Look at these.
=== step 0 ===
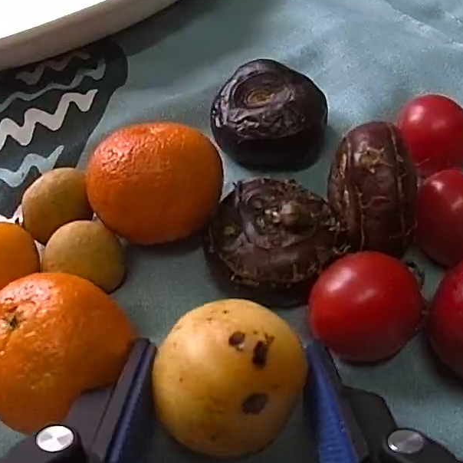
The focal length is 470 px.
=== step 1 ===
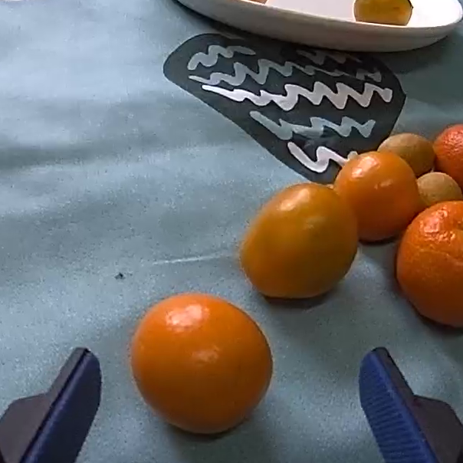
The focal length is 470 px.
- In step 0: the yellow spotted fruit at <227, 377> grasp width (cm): 3
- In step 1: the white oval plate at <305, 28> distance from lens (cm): 25
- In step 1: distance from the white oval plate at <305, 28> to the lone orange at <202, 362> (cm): 21
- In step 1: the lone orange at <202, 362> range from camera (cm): 11
